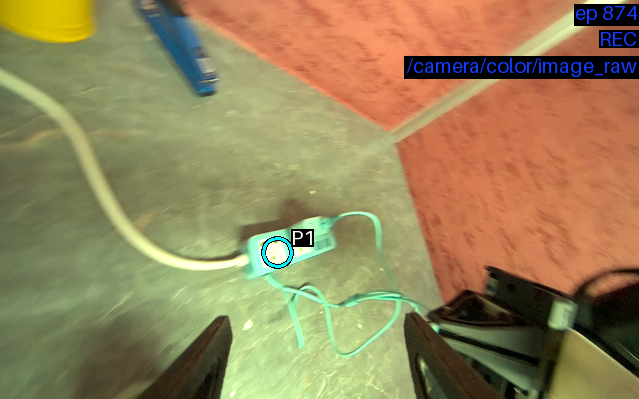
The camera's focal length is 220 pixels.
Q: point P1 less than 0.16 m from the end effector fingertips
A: no
